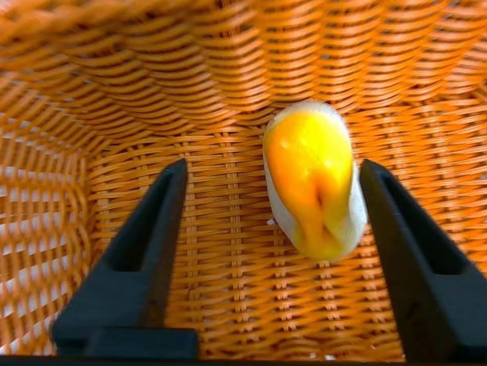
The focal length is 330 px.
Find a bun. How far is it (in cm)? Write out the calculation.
Pixel: (314, 201)
Endpoints: (298, 102), (328, 260)
Span in pixels = √((328 − 298)² + (260 − 102)²) = 161 px
True span ≈ 7.1 cm
Depth = focal length × true span / span in pixels = 330 × 7.1 / 161 = 14.6 cm
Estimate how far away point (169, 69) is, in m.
0.14
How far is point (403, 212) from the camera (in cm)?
11.0
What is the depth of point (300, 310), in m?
0.18
